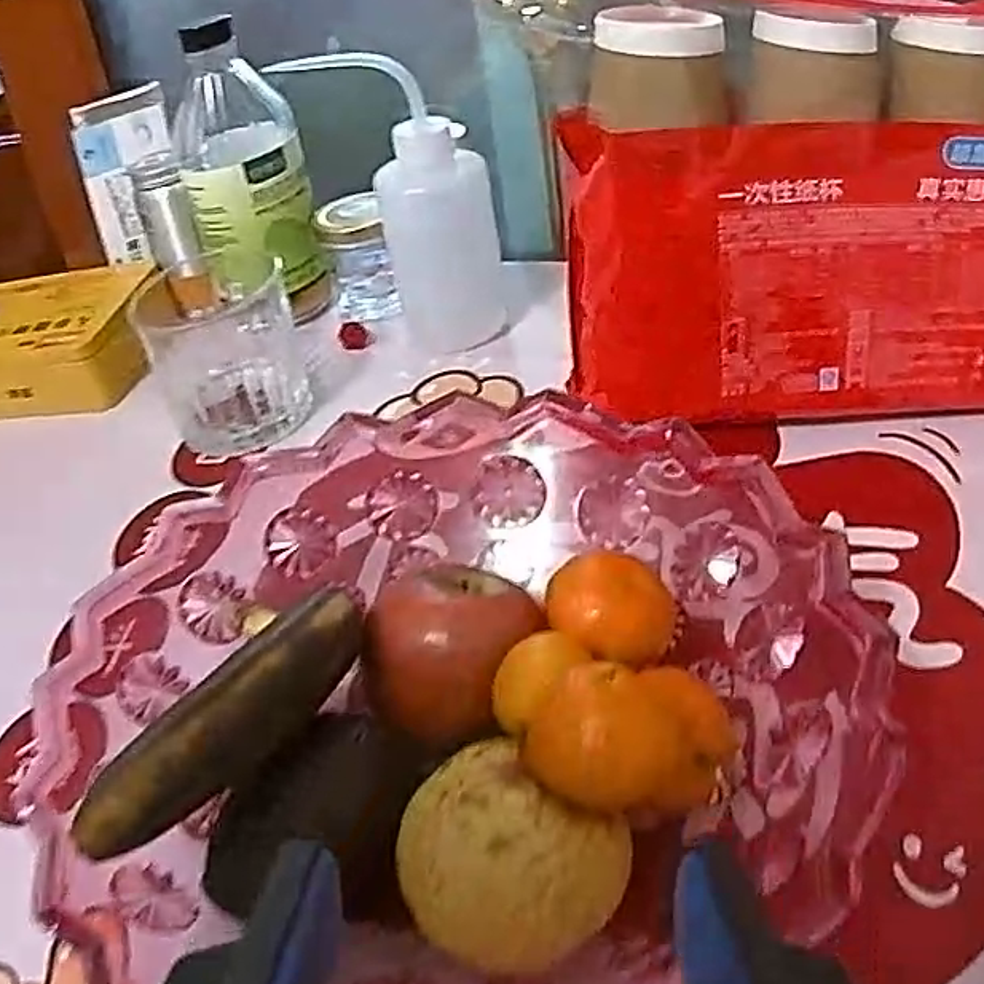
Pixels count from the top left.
[INFO] less depth (the red apple at (448, 641) vs the dark overripe banana at (225, 721)): The dark overripe banana.
[INFO] gripper opening for the yellow pear at (515, 857): 0.065 metres.
